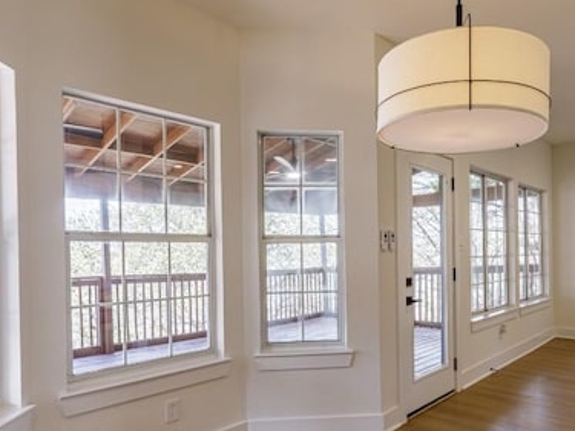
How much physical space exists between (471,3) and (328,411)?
2.79m

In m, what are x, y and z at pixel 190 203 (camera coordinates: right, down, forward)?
(-0.59, -0.06, 2.80)

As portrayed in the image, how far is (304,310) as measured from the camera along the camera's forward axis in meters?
2.92

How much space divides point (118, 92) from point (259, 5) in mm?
1006

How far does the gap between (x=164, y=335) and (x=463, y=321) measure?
2.67 meters

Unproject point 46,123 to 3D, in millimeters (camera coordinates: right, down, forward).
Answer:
(-1145, -430, 2270)

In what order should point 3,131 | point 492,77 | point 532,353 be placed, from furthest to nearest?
point 532,353 > point 3,131 > point 492,77

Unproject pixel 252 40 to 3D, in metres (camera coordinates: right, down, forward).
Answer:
(-0.21, -1.17, 3.01)

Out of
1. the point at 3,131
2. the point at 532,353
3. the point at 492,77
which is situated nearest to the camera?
the point at 492,77

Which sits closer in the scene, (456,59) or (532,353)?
(456,59)

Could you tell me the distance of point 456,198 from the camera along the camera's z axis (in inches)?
146

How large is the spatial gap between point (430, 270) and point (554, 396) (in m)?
1.55

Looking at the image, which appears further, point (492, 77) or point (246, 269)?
point (246, 269)

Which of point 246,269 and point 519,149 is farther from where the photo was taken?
point 519,149

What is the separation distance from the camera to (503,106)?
1.13 meters

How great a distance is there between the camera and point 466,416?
2.96 m

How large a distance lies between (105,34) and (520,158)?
4583 millimetres

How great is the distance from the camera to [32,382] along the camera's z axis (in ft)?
6.86

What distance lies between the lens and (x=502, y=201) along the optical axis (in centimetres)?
480

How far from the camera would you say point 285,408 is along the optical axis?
2789 millimetres

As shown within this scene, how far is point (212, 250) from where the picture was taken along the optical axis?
9.21ft

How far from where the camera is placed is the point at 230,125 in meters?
2.91

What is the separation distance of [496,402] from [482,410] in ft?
0.76
